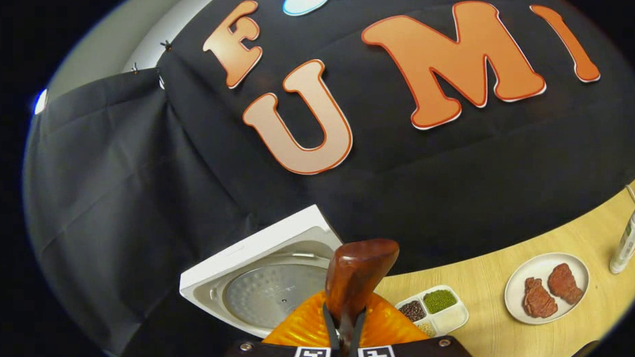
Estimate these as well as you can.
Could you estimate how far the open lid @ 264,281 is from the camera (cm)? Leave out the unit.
20.6

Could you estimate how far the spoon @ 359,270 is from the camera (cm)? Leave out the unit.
8.3

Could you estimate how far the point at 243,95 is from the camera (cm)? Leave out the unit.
59.6

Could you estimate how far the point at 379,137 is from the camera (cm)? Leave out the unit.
48.9

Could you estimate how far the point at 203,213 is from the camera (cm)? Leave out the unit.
65.1

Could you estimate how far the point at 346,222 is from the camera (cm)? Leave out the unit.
64.6

